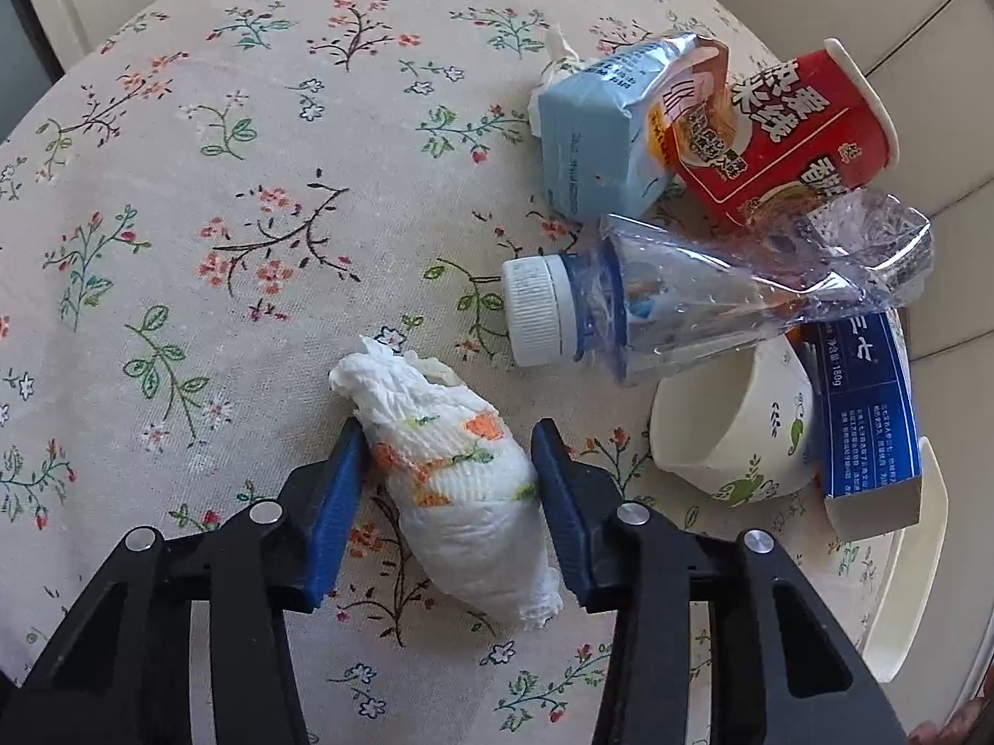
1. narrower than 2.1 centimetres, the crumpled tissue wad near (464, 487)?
no
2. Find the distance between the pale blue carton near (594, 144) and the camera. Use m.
0.123
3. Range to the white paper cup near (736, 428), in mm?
108
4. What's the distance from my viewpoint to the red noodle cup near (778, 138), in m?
0.109
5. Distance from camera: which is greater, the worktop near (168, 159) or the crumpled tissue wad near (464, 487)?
worktop
